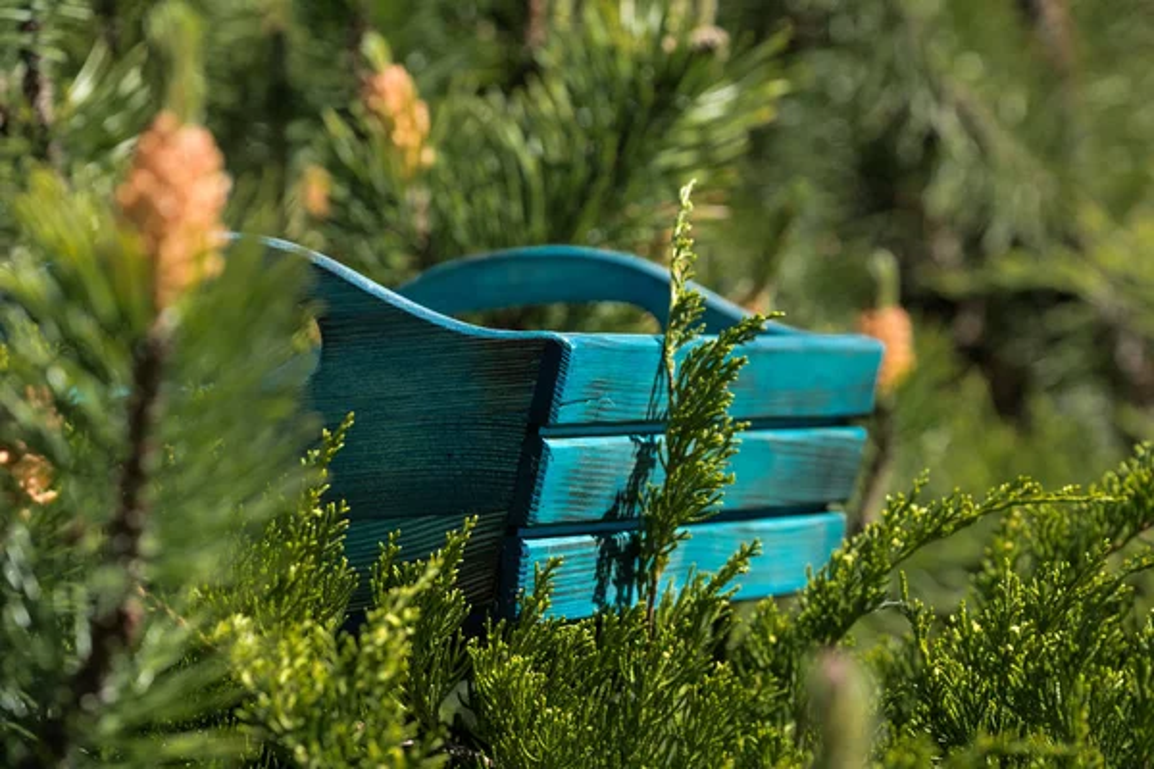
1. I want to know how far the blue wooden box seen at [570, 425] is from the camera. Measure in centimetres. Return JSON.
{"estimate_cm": 86.8}
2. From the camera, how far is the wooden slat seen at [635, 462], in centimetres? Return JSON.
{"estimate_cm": 89.9}
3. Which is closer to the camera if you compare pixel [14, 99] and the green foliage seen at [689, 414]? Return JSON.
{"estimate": "green foliage seen at [689, 414]"}
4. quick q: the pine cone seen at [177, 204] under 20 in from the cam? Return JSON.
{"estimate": false}
